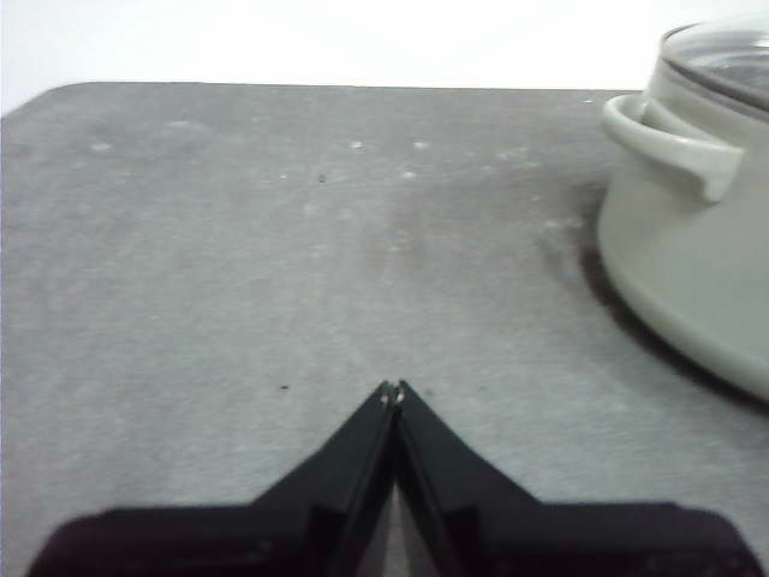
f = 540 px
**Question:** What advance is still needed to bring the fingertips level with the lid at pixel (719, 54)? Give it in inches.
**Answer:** 10.0 in

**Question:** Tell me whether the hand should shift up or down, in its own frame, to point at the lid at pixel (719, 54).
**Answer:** up

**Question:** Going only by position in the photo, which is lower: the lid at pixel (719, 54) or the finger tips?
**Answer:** the finger tips

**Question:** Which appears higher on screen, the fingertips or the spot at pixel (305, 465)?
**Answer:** the fingertips

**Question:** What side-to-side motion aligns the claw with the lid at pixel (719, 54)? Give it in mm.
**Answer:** right 201 mm

